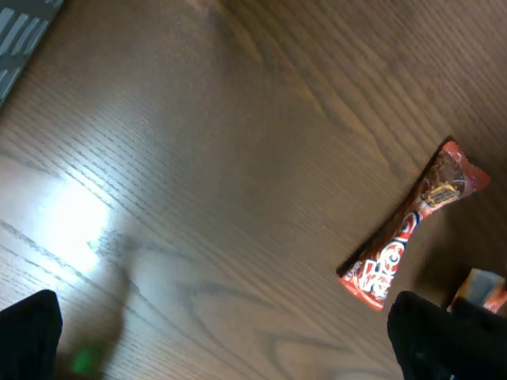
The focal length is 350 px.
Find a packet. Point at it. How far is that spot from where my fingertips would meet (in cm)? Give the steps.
Where the fingertips would meet: at (219, 311), depth ≈ 9.5 cm
Packet: at (451, 179), depth ≈ 32.8 cm
Ahead = object depth − fingertip depth = 32.8 − 9.5 = 23.3 cm
Right of the fingertips ≈ 21.9 cm
Down from the fingertips ≈ -4.3 cm
Distance = √(ahead² + right² + down²) = √(23.3² + 21.9² + (-4.3)²) = 32.3 cm
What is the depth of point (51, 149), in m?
0.29
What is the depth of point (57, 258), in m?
0.32
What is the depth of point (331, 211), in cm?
34.3
